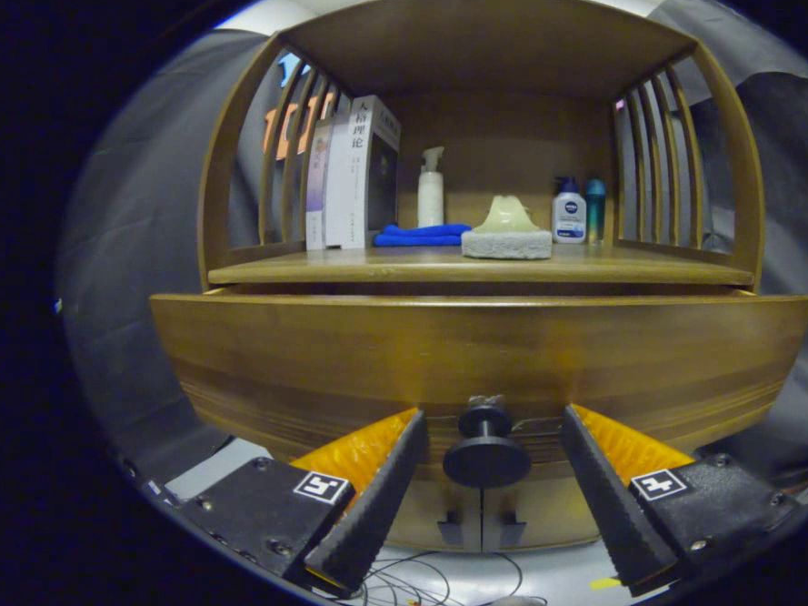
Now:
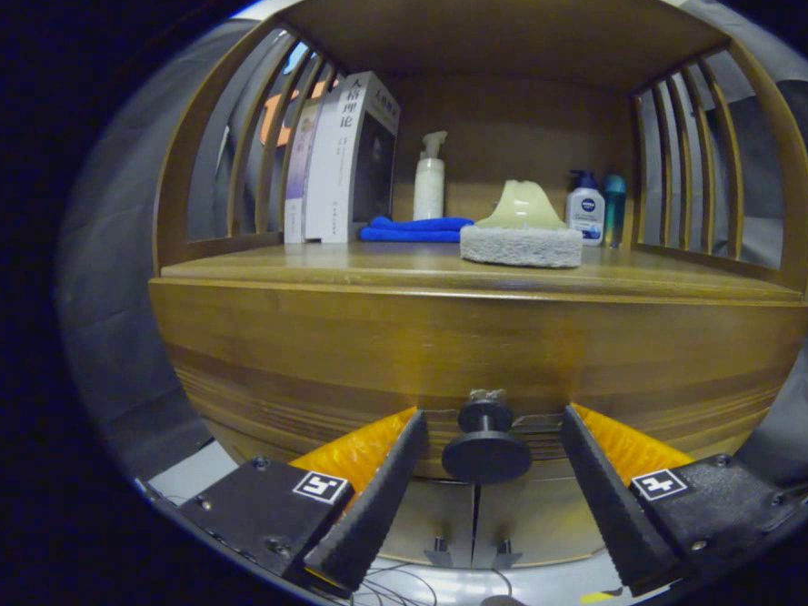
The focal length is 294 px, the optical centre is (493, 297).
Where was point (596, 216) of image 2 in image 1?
[579, 217]
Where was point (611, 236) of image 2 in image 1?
[594, 234]
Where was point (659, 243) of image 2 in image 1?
[636, 238]
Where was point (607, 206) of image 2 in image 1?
[589, 207]
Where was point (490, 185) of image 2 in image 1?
[484, 194]
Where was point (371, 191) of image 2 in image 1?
[381, 203]
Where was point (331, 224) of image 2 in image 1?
[349, 232]
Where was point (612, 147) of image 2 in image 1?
[592, 153]
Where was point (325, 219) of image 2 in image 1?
[344, 228]
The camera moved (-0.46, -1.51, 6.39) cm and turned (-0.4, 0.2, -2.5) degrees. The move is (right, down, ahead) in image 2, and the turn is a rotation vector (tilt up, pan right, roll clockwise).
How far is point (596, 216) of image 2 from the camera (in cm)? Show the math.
Match in image 1: (579, 217)
Lens distortion: too large to triangulate
Depth ~ 42.4 cm
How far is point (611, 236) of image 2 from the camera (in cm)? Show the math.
Match in image 1: (594, 234)
Lens distortion: too large to triangulate
Depth ~ 45.1 cm
